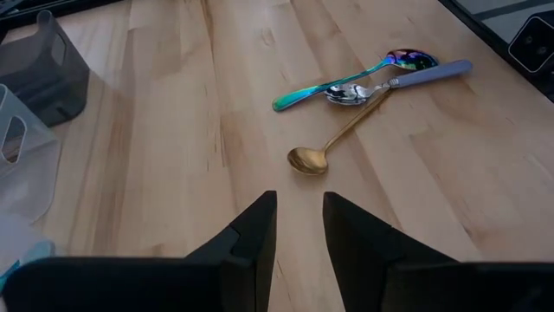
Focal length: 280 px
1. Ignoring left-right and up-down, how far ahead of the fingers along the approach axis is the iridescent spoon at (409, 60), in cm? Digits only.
24.5
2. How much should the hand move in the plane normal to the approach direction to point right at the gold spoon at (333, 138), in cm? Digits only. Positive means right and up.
[+4.6, -2.4]
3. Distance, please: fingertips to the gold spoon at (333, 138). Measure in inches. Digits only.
7.6
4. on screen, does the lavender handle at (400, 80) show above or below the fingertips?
above
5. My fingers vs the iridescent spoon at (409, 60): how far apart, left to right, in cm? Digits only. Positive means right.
+13.9
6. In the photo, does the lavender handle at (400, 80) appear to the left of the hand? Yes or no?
no
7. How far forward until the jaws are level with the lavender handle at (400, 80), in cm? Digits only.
22.5
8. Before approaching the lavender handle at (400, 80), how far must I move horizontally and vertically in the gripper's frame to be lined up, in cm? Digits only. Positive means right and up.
[+12.4, +3.2]
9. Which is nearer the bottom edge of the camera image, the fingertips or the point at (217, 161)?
the fingertips
